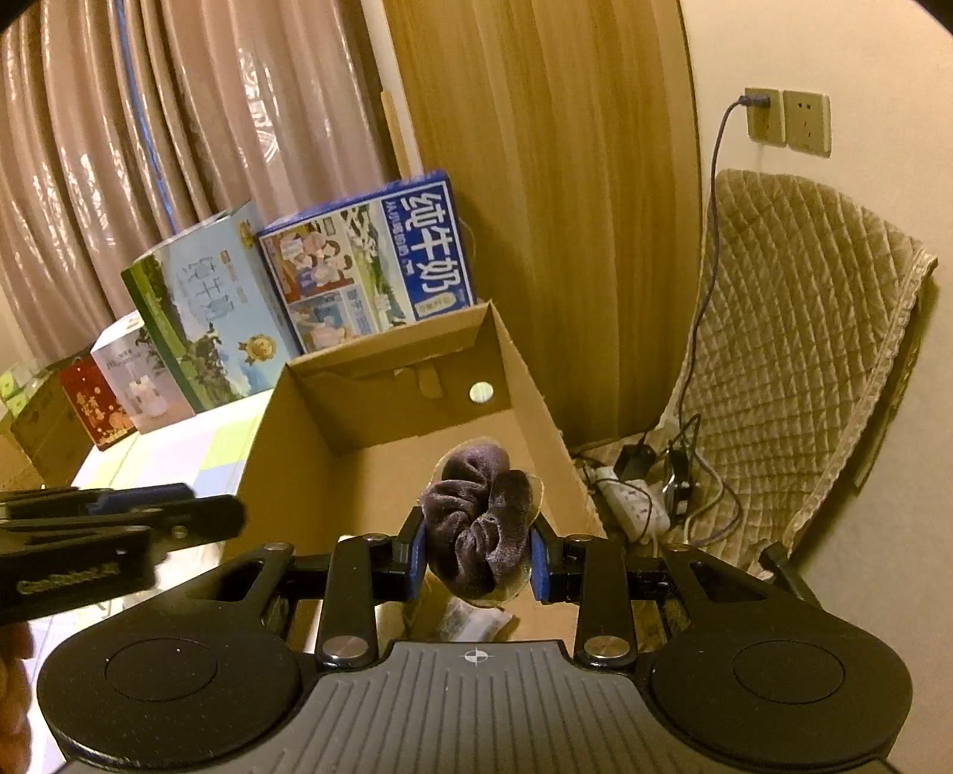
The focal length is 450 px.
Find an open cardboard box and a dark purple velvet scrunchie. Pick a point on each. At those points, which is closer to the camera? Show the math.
Open cardboard box: at (529, 380), depth ≈ 31.2 cm
Dark purple velvet scrunchie: at (479, 523), depth ≈ 12.3 cm
Depths: 12.3 < 31.2
Closer: dark purple velvet scrunchie
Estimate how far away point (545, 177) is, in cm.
64.5
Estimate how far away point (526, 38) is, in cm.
50.0
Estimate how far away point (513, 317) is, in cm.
78.5
